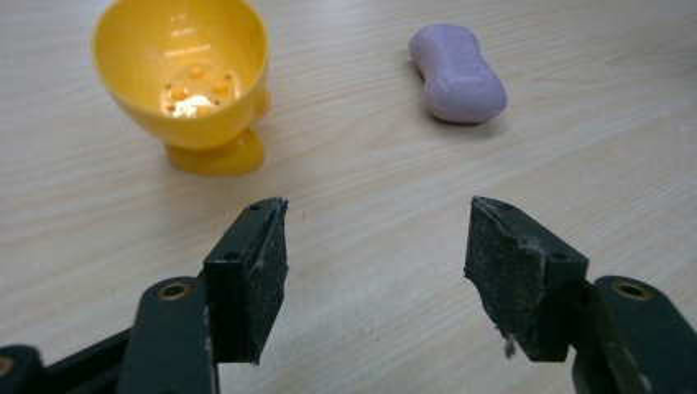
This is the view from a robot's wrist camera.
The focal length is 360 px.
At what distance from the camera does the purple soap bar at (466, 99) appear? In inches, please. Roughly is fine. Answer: Roughly 8 inches.
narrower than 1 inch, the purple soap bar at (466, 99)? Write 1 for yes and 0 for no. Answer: 0
